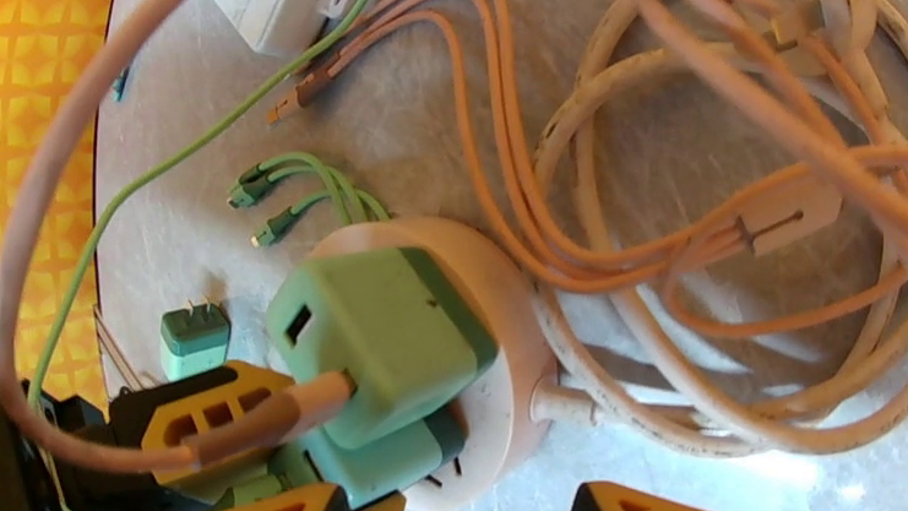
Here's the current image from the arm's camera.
Suppose the picture is mirrored left-to-right. Is the loose green plug then to the left or right of the round white socket? right
Going to the round white socket after the loose green plug, would the gripper head left or right? right
If the round white socket and the loose green plug swapped places, would the round white socket end up closer to the camera than it is now? no
If the rule is 'grab the round white socket unless it is farther from the camera than the loose green plug', should the round white socket be grabbed? yes
